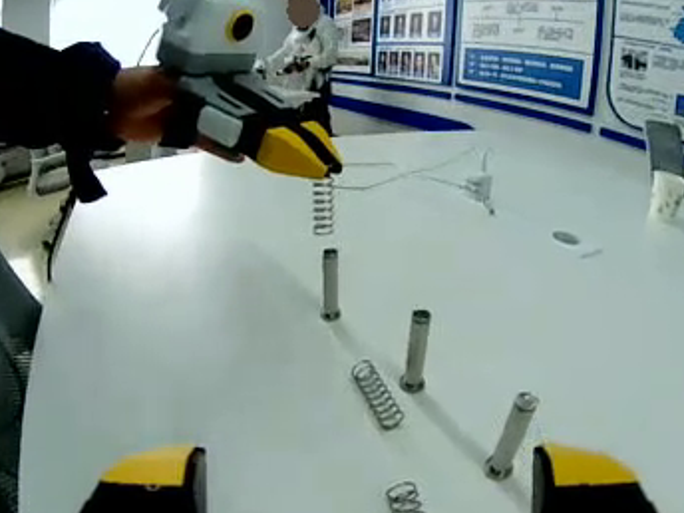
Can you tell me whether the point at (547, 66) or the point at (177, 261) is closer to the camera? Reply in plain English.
That would be the point at (177, 261).

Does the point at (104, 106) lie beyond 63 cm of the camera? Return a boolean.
false

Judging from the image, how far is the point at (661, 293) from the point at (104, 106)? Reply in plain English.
Roughly 57.7 cm in a straight line.

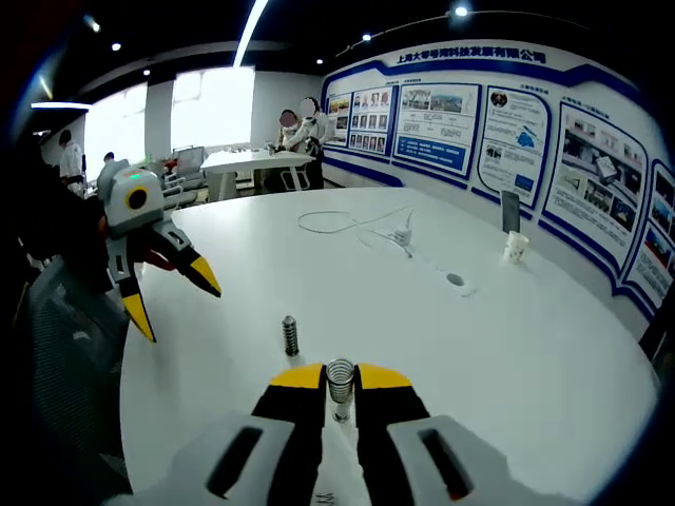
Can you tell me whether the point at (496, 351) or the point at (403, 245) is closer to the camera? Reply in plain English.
That would be the point at (496, 351).

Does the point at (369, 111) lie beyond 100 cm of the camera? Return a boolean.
true

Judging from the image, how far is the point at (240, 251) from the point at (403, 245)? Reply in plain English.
Roughly 36.2 cm in a straight line.

